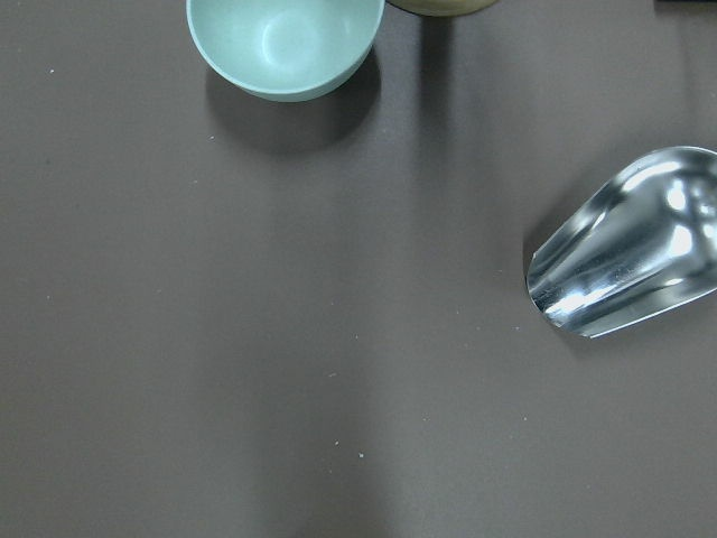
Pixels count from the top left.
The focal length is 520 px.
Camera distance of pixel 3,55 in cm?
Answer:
41.8 centimeters
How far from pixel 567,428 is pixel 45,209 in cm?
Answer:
42.2 centimeters
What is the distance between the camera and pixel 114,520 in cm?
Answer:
37.3 centimeters
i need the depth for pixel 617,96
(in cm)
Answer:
38.3 centimeters
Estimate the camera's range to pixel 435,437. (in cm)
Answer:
36.7 centimeters
